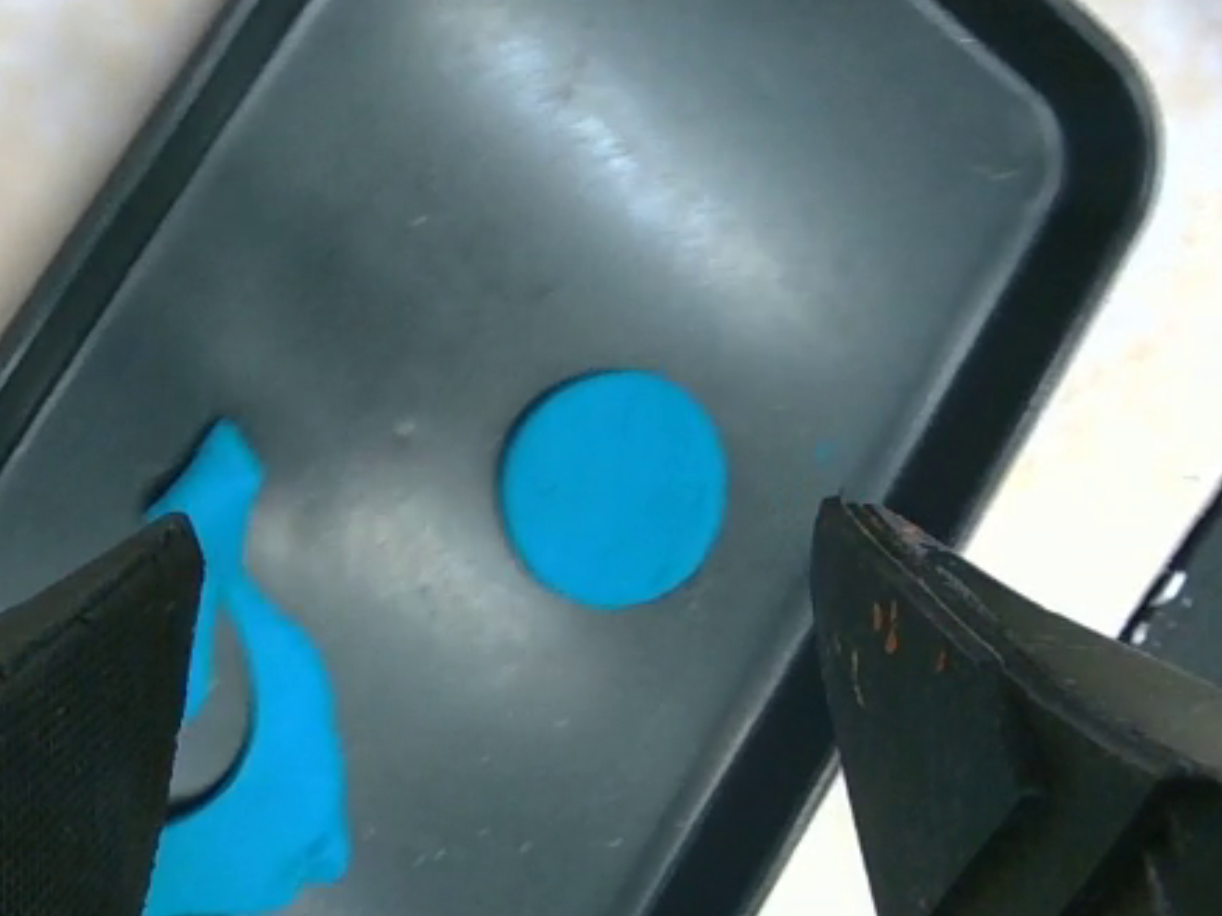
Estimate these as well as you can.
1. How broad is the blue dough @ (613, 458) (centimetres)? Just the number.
6.4
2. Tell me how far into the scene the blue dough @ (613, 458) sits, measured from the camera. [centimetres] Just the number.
32.2
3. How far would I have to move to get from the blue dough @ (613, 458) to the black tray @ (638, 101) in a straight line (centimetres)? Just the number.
9.5
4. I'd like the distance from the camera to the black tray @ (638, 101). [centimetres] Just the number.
32.1
